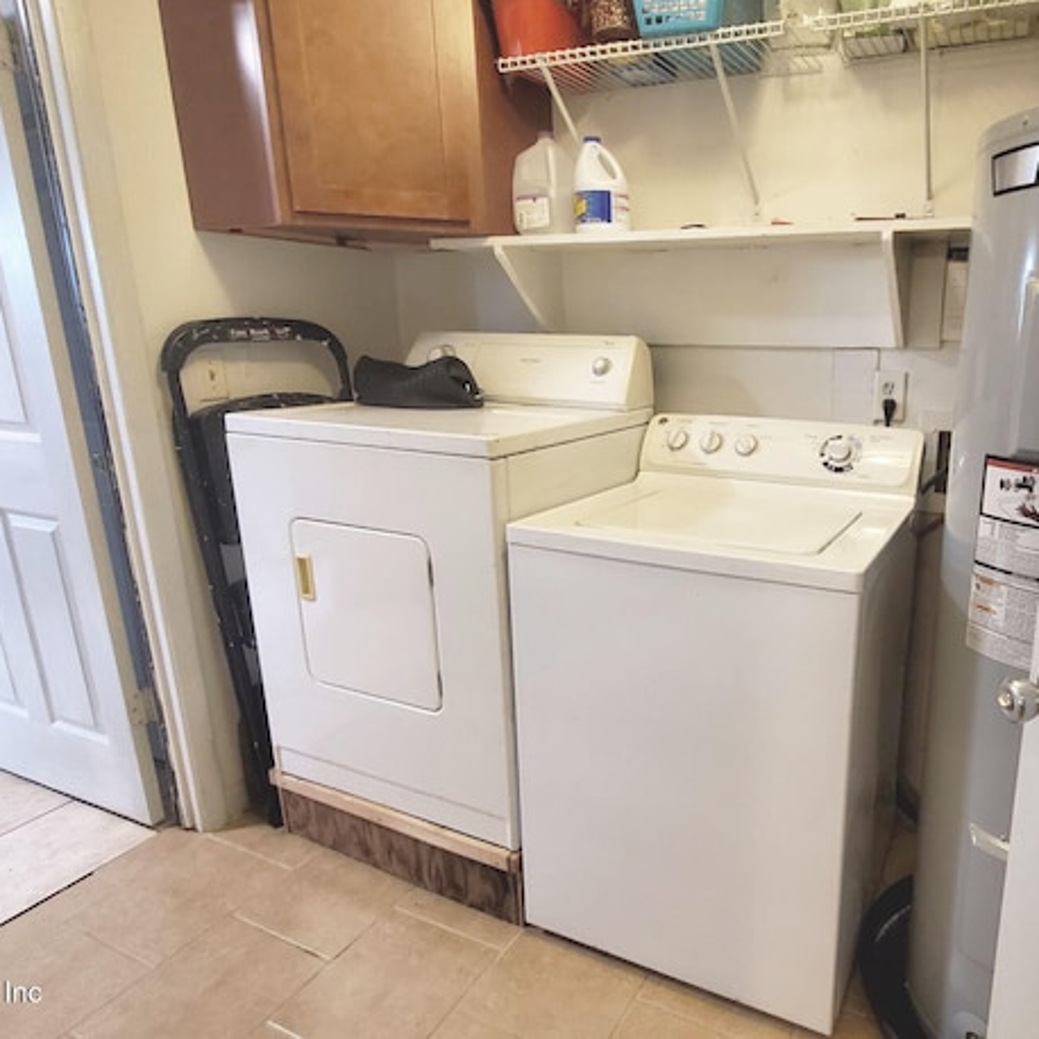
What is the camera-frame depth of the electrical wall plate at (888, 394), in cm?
177.9
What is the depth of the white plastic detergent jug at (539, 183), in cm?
192.8
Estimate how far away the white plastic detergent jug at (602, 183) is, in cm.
181.3
